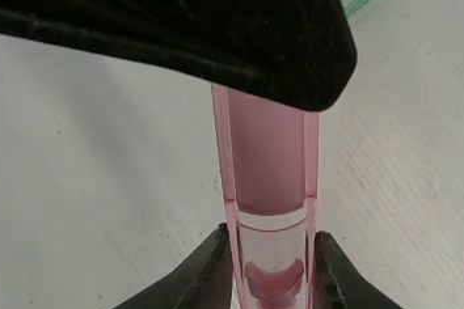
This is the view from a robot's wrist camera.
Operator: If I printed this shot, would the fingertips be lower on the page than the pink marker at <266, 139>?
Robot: Yes.
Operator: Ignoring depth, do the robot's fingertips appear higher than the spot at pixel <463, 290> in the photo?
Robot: Yes.
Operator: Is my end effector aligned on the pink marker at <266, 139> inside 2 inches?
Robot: Yes.
